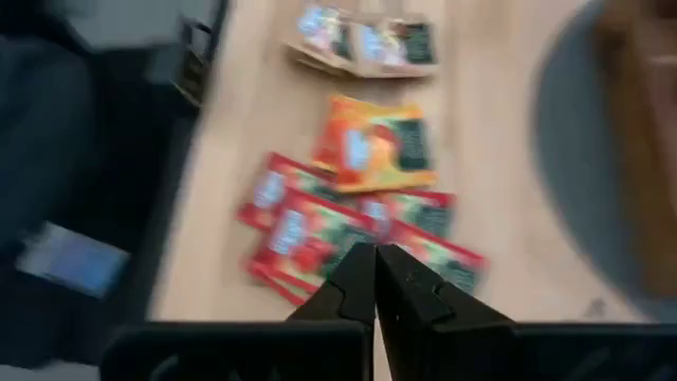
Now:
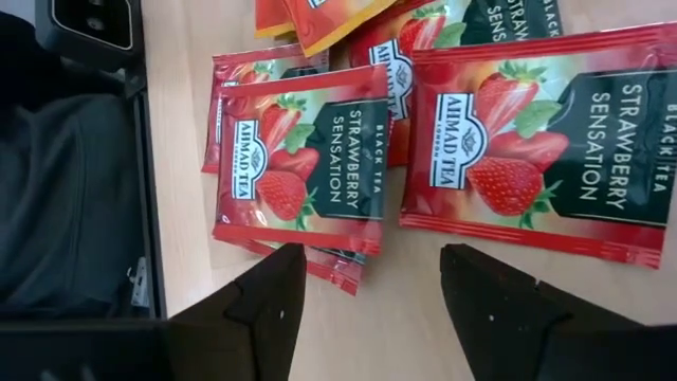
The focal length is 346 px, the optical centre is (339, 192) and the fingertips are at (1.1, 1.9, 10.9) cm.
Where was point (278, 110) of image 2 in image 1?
[318, 215]
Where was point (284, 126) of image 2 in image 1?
[319, 225]
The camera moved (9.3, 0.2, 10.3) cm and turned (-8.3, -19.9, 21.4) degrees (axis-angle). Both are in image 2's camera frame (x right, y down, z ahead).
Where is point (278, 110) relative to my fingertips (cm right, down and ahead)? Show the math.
In image 1: (318, 215)
Lens distortion: small
With the camera's turn undone = (318, 215) rotated by (8.3, 19.9, -21.4) degrees = (439, 149)
Shift in x = 439 − 278 = 161 px
Pixels from centre = 439 − 339 = 100 px
Depth = (focal length × move right − pixels from centre × move ahead) / shift = (346 × 9.3 − 100 × 10.3) / 161 = (3217.8 − 1030) / 161 = 2187.8 / 161 = 13.6 cm
Right of the camera = (x − centre x) × depth / focal length = (278 − 339) × 13.6 / 346 = -2.4 cm
Down from the camera = (y − centre y) × depth / focal length = (110 − 192) × 13.6 / 346 = -3.2 cm
Offset = (right, down, depth) − fingertips = (-2.4, -3.2, 13.6) − (1.1, 1.9, 10.9) = (-3.5, -5.1, 2.7) cm
Would closing now pinch that exact spot? no
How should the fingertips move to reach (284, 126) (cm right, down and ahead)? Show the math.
In image 1: (319, 225)
Lens distortion: small
With the camera's turn undone = (319, 225) rotated by (8.3, 19.9, -21.4) degrees = (444, 158)
Shift in x = 444 − 284 = 160 px
Pixels from centre = 444 − 339 = 105 px
Depth = (focal length × move right − pixels from centre × move ahead) / shift = (346 × 9.3 − 105 × 10.3) / 160 = (3217.8 − 1081.5) / 160 = 2136.3 / 160 = 13.4 cm
Right of the camera = (x − centre x) × depth / focal length = (284 − 339) × 13.4 / 346 = -2.1 cm
Down from the camera = (y − centre y) × depth / focal length = (126 − 192) × 13.4 / 346 = -2.6 cm
Offset = (right, down, depth) − fingertips = (-2.1, -2.6, 13.4) − (1.1, 1.9, 10.9) = (-3.2, -4.5, 2.5) cm
Would closing now pinch that exact spot? no
